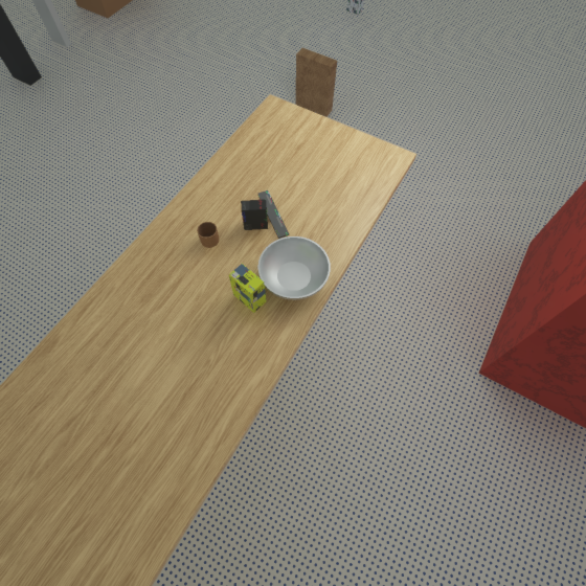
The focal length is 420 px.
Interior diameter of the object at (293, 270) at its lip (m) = 0.167
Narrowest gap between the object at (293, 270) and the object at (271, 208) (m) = 0.045
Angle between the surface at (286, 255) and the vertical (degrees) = 58
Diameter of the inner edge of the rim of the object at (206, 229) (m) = 0.047
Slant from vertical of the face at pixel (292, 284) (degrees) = 90
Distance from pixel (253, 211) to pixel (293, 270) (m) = 0.178
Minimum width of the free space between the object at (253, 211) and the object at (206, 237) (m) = 0.069
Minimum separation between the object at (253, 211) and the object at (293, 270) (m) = 0.074
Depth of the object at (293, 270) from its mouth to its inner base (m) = 0.047
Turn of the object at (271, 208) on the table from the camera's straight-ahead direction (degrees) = 23
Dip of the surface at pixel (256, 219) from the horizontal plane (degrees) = 90
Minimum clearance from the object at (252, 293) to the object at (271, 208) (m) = 0.159
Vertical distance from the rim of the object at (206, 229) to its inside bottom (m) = 0.044
